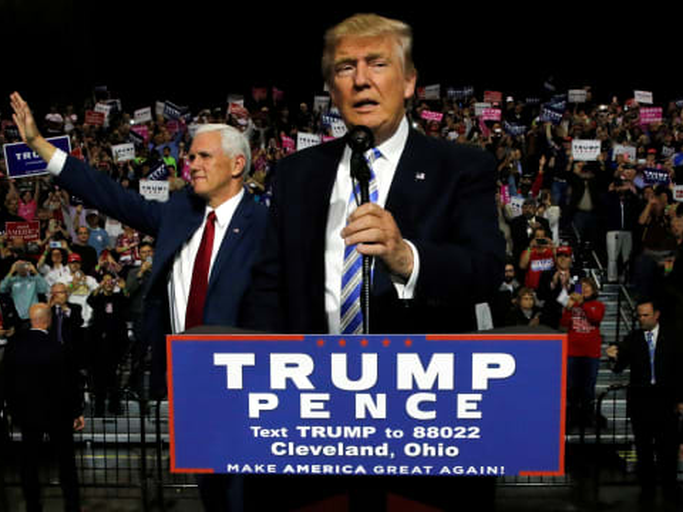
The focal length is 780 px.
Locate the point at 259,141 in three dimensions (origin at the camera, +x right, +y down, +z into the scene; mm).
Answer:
(-1931, -2703, 18452)

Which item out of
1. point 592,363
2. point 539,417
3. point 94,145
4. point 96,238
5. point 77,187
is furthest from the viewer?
point 94,145

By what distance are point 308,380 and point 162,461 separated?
27.5 feet

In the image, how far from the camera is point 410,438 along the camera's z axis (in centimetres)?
183

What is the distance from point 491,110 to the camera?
19.2 m

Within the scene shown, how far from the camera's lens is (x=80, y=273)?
37.1 feet

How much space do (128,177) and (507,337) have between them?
46.2 ft

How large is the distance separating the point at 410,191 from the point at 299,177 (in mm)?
370

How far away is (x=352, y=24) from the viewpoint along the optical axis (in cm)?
228

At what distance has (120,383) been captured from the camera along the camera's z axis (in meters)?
10.9

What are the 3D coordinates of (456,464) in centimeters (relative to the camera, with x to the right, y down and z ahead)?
(27, 49, 183)

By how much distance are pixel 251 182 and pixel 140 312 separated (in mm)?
2651

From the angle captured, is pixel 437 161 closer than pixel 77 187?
Yes

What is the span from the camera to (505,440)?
1826 mm

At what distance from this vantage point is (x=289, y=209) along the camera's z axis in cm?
238

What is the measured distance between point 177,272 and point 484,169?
2.15 metres

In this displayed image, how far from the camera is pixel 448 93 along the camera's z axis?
24.0 meters

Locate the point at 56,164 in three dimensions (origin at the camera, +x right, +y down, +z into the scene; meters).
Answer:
(-1.28, -0.41, 3.49)

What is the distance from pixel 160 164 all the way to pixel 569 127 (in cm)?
1040

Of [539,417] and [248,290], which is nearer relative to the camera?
[539,417]

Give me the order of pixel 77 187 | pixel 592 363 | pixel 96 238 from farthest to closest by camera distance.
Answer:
pixel 96 238
pixel 592 363
pixel 77 187

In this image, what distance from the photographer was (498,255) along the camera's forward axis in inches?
88.1

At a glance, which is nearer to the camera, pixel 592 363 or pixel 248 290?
pixel 248 290
